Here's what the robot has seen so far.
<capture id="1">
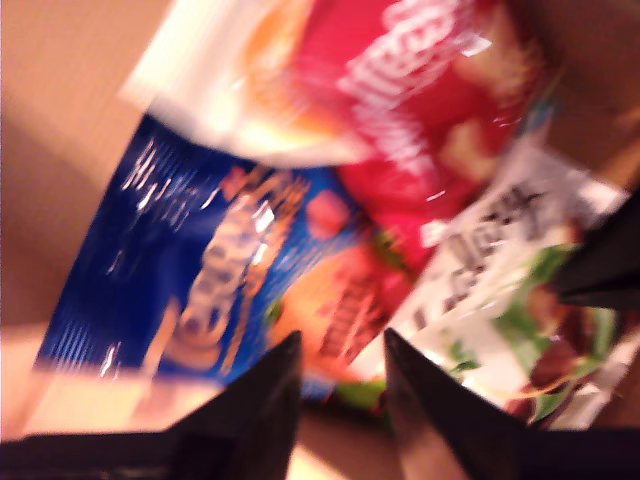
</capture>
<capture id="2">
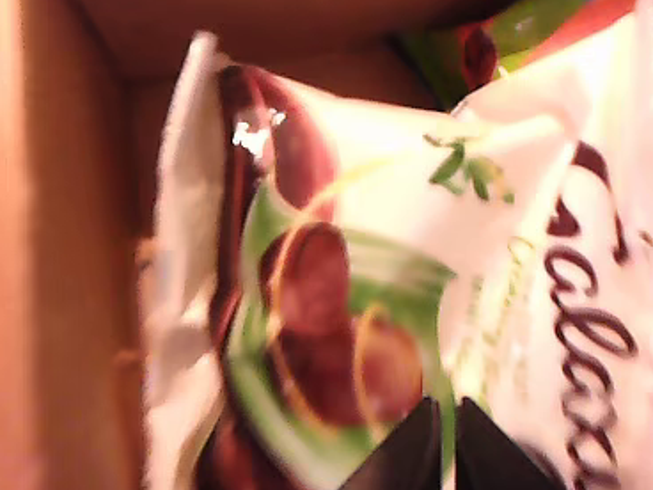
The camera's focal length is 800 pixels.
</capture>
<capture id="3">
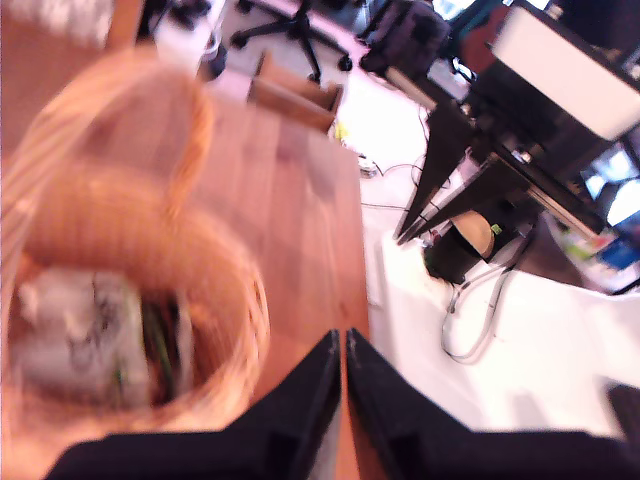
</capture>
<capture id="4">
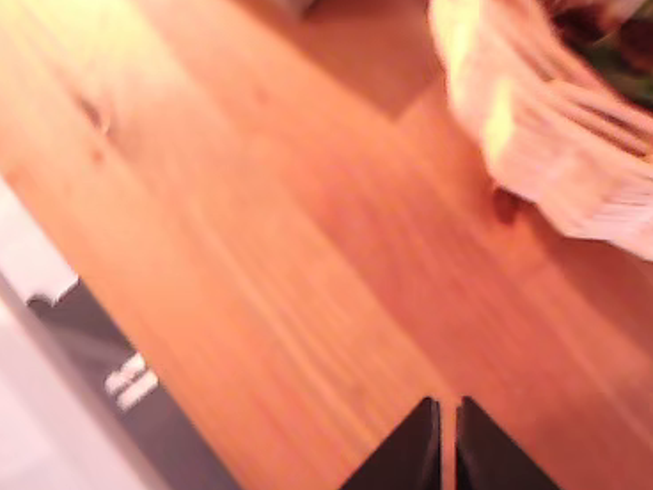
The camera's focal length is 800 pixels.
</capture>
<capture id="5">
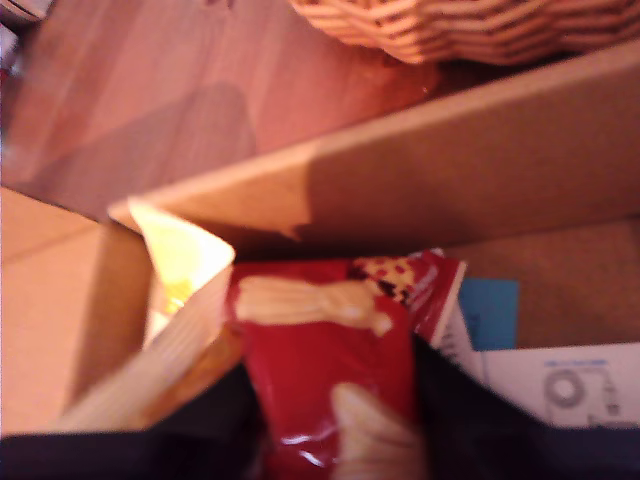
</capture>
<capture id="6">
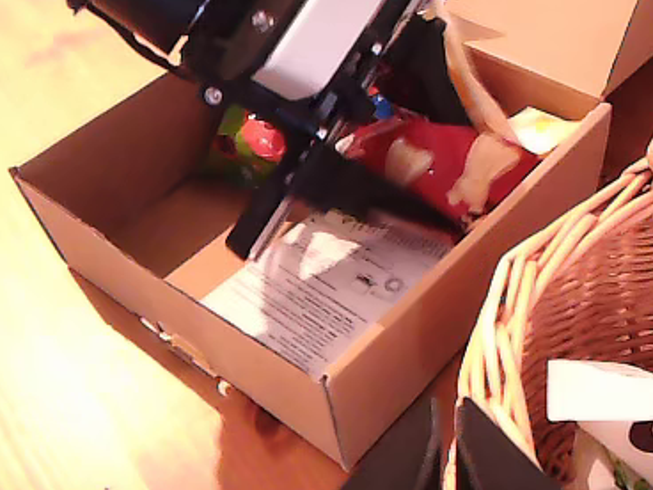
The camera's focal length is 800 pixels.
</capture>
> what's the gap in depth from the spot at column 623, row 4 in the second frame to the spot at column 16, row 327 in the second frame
~3 cm
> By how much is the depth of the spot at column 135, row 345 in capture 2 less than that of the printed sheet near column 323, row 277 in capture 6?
20 cm
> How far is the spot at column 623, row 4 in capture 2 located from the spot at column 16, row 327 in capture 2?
~17 cm
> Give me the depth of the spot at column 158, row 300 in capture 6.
~35 cm
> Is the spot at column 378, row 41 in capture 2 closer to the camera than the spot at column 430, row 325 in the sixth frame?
yes
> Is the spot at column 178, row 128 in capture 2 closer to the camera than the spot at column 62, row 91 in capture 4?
yes
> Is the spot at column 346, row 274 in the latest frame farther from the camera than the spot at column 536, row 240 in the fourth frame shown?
yes
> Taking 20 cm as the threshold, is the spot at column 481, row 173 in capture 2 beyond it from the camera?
no
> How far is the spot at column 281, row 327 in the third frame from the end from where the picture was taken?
~33 cm
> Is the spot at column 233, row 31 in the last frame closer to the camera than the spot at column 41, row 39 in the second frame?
no
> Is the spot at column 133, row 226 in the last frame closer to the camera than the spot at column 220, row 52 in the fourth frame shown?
no
